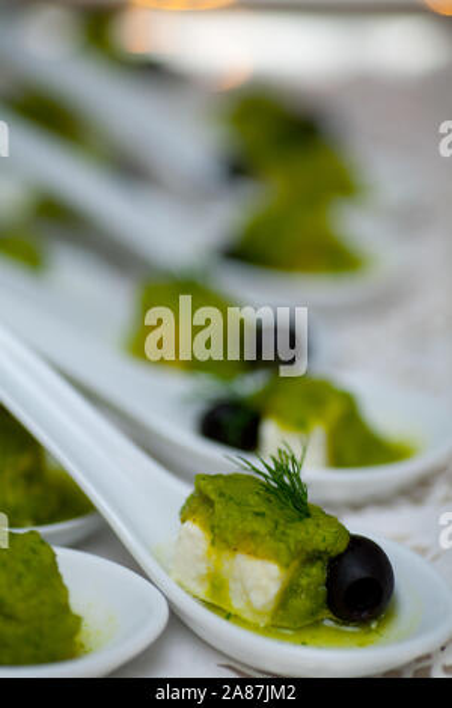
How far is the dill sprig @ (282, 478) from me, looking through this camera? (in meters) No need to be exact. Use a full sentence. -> The distance from the camera to the dill sprig @ (282, 478) is 0.28 m.
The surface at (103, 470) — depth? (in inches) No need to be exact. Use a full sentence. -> The surface at (103, 470) lies at roughly 12 in from the camera.
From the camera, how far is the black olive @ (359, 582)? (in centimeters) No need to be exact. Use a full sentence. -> The range from the camera to the black olive @ (359, 582) is 27 cm.
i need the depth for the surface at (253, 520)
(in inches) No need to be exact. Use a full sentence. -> The surface at (253, 520) lies at roughly 11 in from the camera.
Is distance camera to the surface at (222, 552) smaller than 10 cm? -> No
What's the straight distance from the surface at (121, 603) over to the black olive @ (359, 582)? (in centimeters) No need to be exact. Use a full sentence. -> The actual distance between the surface at (121, 603) and the black olive @ (359, 582) is close to 5 cm.
